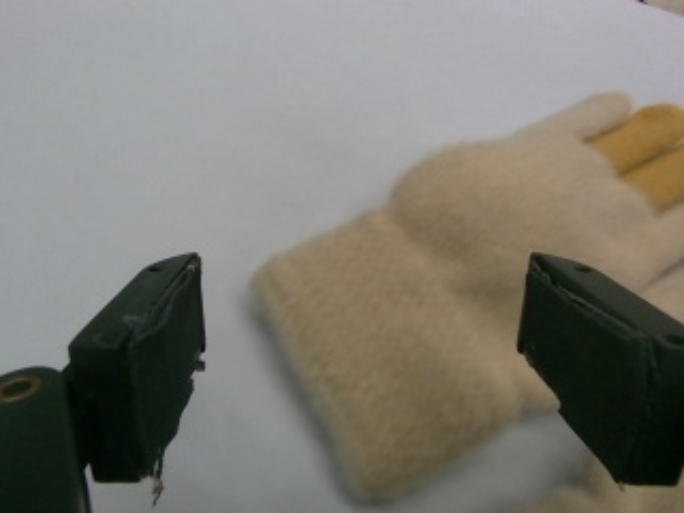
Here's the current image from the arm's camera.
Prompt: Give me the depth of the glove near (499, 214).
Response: 14.8 cm

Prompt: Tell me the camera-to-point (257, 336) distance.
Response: 15.0 cm

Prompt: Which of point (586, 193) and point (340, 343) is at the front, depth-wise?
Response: point (340, 343)

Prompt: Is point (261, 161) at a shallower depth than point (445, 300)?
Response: nope

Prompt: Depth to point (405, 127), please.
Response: 20.4 cm

